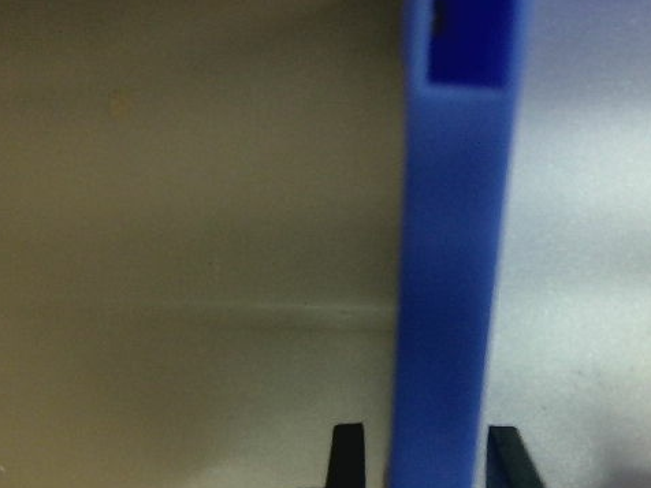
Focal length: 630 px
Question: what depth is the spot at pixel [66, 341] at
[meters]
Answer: 0.226m

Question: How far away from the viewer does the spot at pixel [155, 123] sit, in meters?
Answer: 0.191m

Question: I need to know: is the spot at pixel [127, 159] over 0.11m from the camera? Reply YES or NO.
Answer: YES

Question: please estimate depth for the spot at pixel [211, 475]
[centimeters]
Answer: 23.6cm

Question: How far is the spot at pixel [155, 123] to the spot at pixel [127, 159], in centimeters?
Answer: 1.4cm

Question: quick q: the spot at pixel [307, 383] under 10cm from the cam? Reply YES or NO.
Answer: NO

